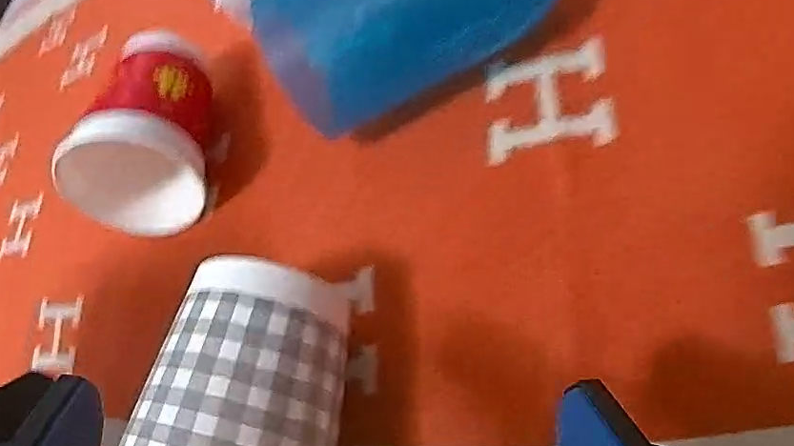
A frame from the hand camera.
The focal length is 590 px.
Query: Please report the distance between the lens and the red cup. In millimeters, please.
Result: 254
Query: What's the z-distance of the orange H-patterned cloth at (761, 191) from the camera in millimeters?
Result: 144
Query: Measure the red cup at (131, 161) to the orange H-patterned cloth at (761, 191), straight line. In millimeters, please.
Result: 249
Query: longest dimension the red cup
In millimeters, please.
Result: 94
